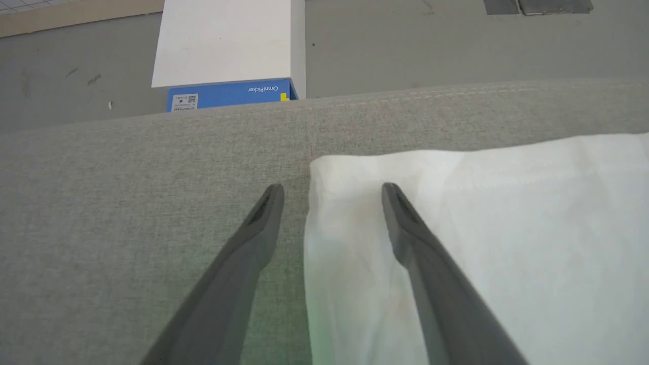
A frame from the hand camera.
Q: If I drew a straight line from the surface at 374,14 to the surface at 119,108, how long would it be (cm)?
A: 57.7
Q: Give the depth of the surface at 67,228 relative to the camera. [cm]
A: 11.6
Q: Find the depth of the surface at 384,60. [cm]
A: 50.5
Q: How much is the distance from the surface at 384,60 to the surface at 310,31 (cm)?
A: 16.9
Q: What's the distance from my viewpoint to the surface at 188,264 (cm)?
A: 10.8
